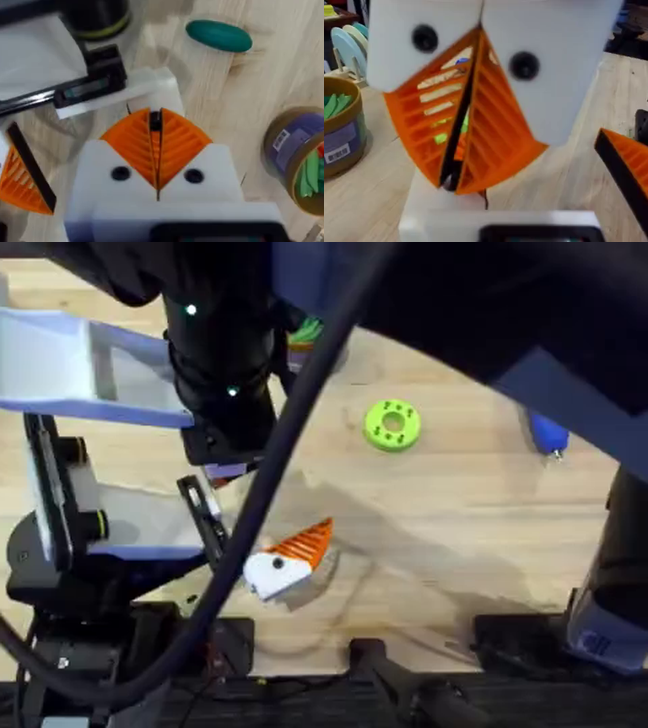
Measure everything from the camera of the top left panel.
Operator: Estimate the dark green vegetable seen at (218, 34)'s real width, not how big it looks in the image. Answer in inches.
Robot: 1.3
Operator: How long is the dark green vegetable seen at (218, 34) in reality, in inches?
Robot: 3.6
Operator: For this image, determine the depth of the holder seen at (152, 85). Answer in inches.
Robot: 7.2
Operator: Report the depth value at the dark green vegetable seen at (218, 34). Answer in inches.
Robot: 13.2
